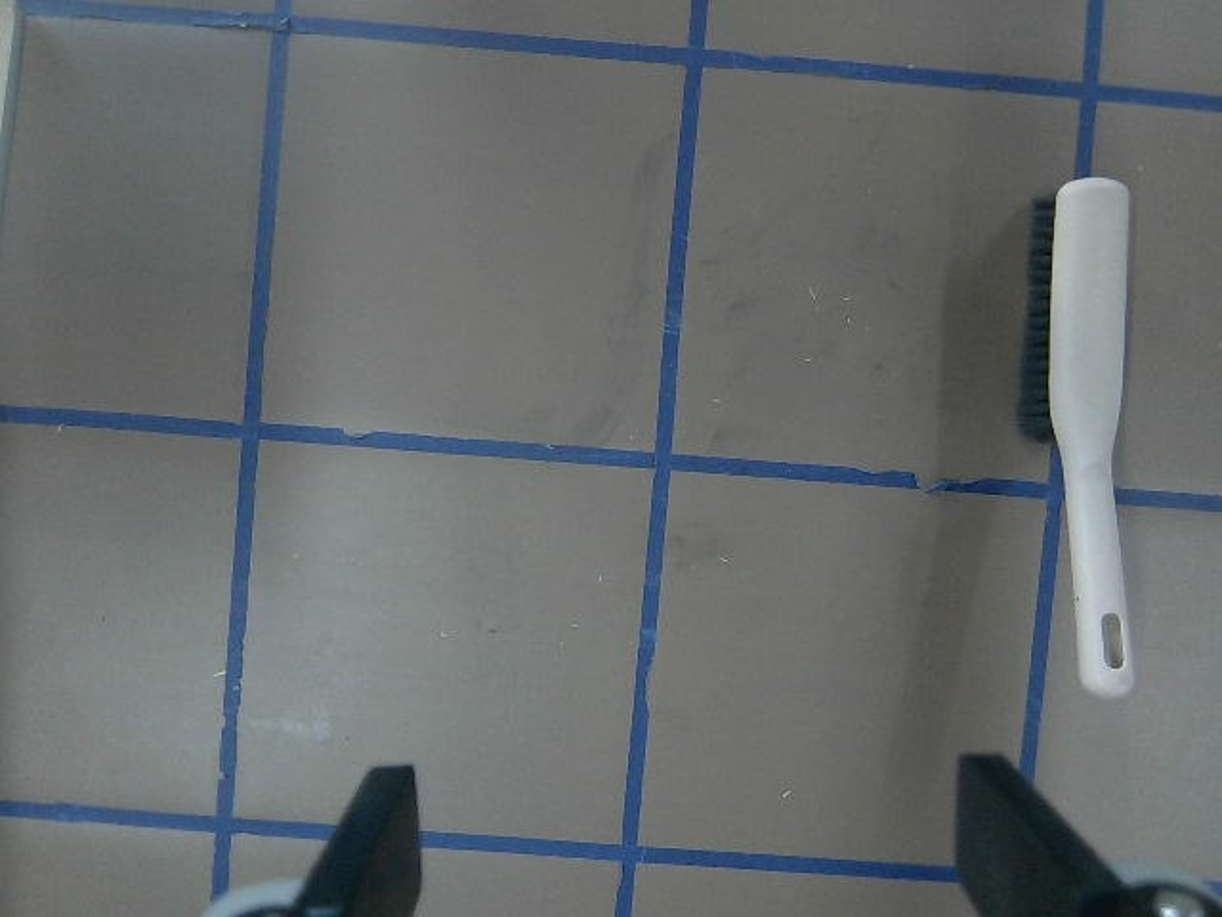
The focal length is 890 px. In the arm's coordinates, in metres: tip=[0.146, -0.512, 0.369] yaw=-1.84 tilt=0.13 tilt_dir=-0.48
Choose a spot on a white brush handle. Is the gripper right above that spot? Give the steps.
White brush handle: at (1093, 205)
Where the gripper would land: (624, 575)
Offset right in the picture ≈ 0.253 m
Offset up in the picture ≈ 0.197 m
Picture right, in the arm's axes = (cos(yaw), sin(yaw)) = (cos(-1.84), sin(-1.84)) = (-0.266, -0.964)
Picture up, in the arm's axes = (-sin(yaw), cos(yaw)) = (0.964, -0.266)
Move = offset right × picture right + offset up × picture up = 0.253 × (-0.266, -0.964) + 0.197 × (0.964, -0.266) = (0.123, -0.296) m
Target = tip + move = (0.146, -0.512) + (0.123, -0.296) = (0.269, -0.808) m
Length of the move = √(0.123² + (-0.296)²) = 0.321 m
Lined up (within 0.02 m)? 0.321 ≥ 0.02, so no
